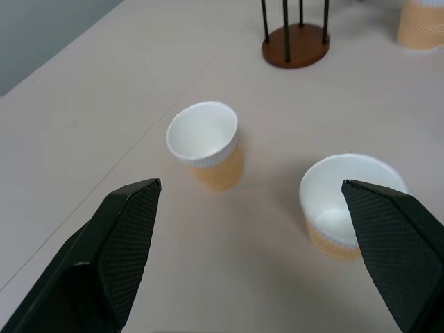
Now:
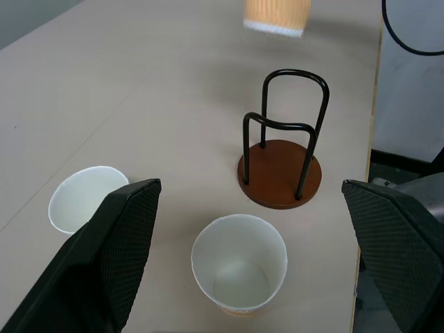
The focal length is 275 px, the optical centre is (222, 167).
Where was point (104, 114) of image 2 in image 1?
[207, 61]
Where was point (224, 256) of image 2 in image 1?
[327, 198]
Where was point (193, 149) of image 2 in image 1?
[295, 96]
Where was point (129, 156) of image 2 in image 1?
[231, 101]
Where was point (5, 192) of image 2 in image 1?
[126, 128]
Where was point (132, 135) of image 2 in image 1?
[234, 81]
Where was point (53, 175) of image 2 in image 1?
[164, 115]
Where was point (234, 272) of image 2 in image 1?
[334, 216]
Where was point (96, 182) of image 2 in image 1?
[207, 117]
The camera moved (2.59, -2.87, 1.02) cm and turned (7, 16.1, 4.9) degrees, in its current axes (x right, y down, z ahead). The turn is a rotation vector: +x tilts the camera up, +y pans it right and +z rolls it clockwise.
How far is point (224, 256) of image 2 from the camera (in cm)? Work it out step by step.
Match in image 1: (327, 198)
Lens distortion: small
Without the rotation = (327, 198) rotated by (-7, -16.1, -4.9) degrees = (250, 224)
Shift in y = 224 - 256 = -32 px
Pixels from centre = 224 - 167 = 57 px
Depth = (focal length · move down - pixels from centre · move ahead) / shift = (275 · (-2.87) - 57 · 1.02) / (-32) = (-789.25 - 58.14) / (-32) = -847.39 / (-32) = 26.5 cm
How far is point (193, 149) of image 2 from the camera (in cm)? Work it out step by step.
Match in image 1: (295, 96)
Lens distortion: small
Without the rotation = (295, 96) rotated by (-7, -16.1, -4.9) degrees = (211, 130)
Shift in y = 130 - 149 = -19 px
Pixels from centre = 130 - 167 = -37 px
Depth = (focal length · move down - pixels from centre · move ahead) / shift = (275 · (-2.87) - (-37) · 1.02) / (-19) = (-789.25 - (-37.74)) / (-19) = -751.51 / (-19) = 39.6 cm
